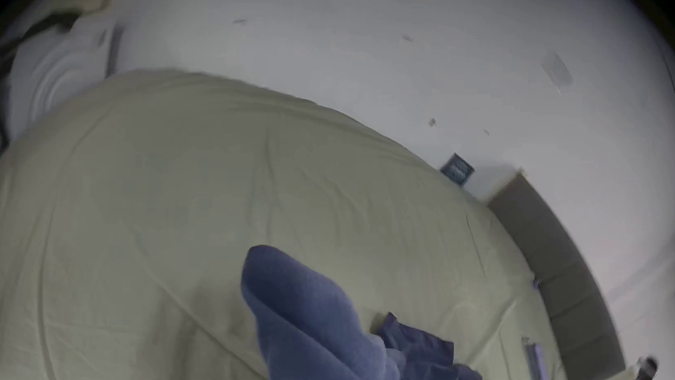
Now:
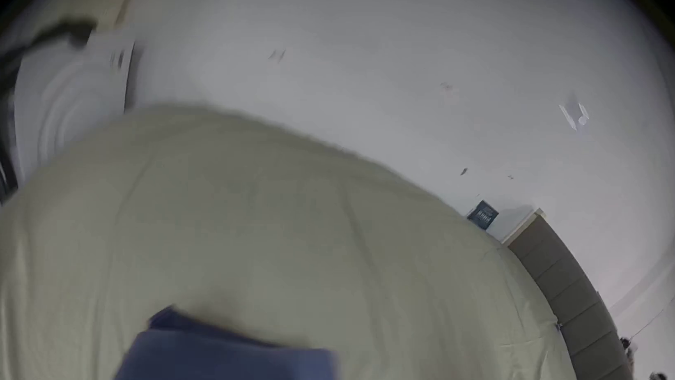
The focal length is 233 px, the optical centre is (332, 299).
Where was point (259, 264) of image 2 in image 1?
[162, 168]
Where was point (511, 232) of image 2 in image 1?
[490, 190]
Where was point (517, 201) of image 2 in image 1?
[495, 159]
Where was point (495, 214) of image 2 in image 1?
[471, 170]
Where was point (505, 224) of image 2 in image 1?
[483, 182]
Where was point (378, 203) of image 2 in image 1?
[311, 134]
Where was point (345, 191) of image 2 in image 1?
[276, 124]
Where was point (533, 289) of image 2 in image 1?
[508, 245]
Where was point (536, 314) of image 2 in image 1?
[505, 265]
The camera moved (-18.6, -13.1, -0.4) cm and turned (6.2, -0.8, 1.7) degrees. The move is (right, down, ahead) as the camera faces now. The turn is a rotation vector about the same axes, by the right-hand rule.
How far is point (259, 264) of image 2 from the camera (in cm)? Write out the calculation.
Same point in image 1: (162, 168)
Lens distortion: too large to triangulate
Estimated depth ≈ 31.4 cm
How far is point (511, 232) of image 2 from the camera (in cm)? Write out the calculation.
Same point in image 1: (490, 190)
Lens distortion: too large to triangulate
Estimated depth ≈ 118.1 cm
